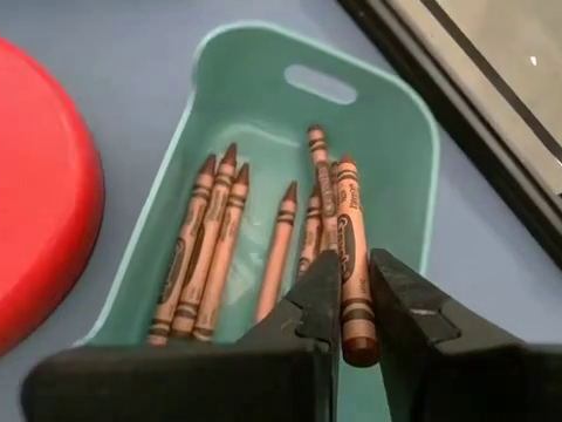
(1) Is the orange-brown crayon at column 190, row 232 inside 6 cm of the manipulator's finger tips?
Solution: nope
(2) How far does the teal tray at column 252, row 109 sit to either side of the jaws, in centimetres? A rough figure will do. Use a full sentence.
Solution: I need to move sideways to line up with the teal tray at column 252, row 109, and the move is 4 cm left.
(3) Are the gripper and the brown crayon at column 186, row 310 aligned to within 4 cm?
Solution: nope
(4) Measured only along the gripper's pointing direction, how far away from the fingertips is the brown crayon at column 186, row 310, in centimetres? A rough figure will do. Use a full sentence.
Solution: The forward distance from the fingertips along the gripper's pointing direction to the brown crayon at column 186, row 310 is 4 cm.
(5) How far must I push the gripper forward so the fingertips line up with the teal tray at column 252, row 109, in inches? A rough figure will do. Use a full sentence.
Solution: Counting only the direction the gripper points, the teal tray at column 252, row 109 is ahead of the jaw tips by 4 in.
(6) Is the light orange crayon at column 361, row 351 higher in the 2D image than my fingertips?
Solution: Nope.
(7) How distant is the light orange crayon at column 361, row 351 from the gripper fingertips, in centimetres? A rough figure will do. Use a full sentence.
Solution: The distance separating the light orange crayon at column 361, row 351 from the fingertips is 3 cm.
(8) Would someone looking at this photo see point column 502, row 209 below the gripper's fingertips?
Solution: Nope.
